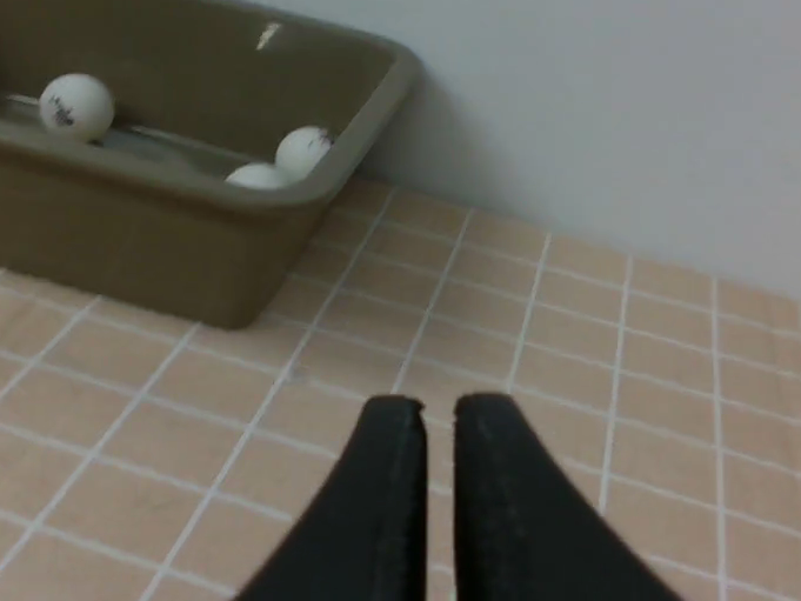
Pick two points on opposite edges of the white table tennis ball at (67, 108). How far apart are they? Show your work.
Real size ≈ 4.1 cm
Edge pixels: (39, 108), (113, 108)
Apparent size = 113 − 39 = 74 px
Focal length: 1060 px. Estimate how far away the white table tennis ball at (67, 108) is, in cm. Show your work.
Depth = focal length × real size / apparent size = 1060 × 4.1 / 74 = 58.7 cm
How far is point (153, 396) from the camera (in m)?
0.452
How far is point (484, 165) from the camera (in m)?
0.630
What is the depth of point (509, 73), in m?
0.600
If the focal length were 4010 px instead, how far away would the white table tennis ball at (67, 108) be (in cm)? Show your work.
Depth = focal length × real size / apparent size = 4010 × 4.1 / 74 = 222.2 cm
